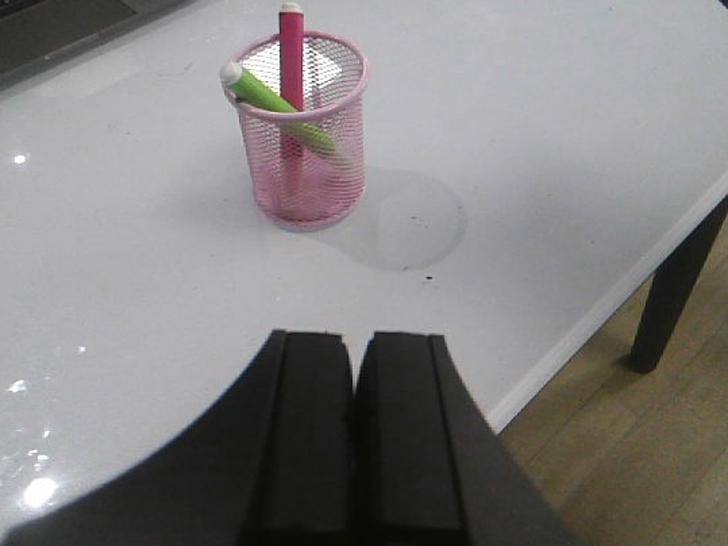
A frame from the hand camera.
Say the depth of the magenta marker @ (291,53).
41.3 centimeters
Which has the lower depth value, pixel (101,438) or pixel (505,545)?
pixel (505,545)
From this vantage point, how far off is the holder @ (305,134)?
38.4 centimeters
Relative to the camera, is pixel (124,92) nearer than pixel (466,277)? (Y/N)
N
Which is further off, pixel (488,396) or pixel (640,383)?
pixel (640,383)
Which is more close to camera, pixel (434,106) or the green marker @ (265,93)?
the green marker @ (265,93)
